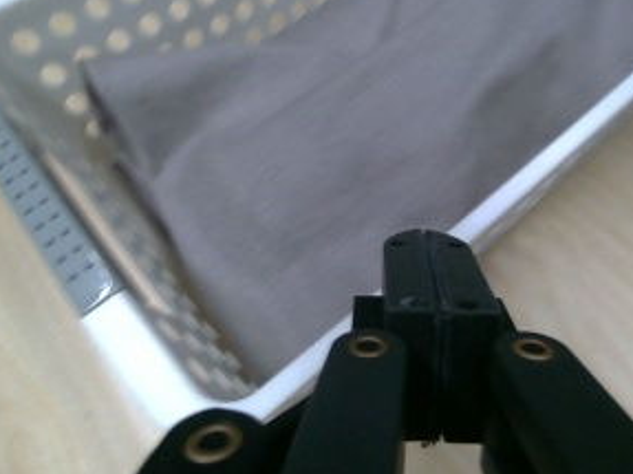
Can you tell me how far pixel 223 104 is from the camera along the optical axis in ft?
0.75

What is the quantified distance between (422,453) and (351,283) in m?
0.07

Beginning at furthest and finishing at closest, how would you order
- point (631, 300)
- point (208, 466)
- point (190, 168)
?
point (190, 168) > point (631, 300) > point (208, 466)

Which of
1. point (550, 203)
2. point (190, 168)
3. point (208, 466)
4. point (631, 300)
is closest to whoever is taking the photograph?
point (208, 466)

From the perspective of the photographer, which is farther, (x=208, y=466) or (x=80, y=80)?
(x=80, y=80)

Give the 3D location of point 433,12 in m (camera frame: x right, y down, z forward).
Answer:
(0.061, -0.117, 0.242)

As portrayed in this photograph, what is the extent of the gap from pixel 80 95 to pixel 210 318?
0.11 meters

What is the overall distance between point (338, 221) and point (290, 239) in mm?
21

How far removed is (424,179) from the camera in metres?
0.21

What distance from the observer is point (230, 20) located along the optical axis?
234mm

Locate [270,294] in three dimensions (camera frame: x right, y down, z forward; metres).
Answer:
(-0.018, 0.023, 0.192)

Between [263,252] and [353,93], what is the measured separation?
0.09m

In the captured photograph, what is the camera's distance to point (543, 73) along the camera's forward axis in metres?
0.22

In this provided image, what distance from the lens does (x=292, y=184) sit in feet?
0.69

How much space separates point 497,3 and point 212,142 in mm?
161

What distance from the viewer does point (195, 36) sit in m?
0.23

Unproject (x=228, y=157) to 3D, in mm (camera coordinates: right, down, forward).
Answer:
(-38, -35, 218)

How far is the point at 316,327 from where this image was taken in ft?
0.60

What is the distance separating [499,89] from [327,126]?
83 millimetres

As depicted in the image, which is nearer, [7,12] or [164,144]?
[7,12]

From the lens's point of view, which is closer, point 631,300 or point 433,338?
point 433,338

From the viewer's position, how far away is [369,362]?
66 millimetres

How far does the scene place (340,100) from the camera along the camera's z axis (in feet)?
0.74
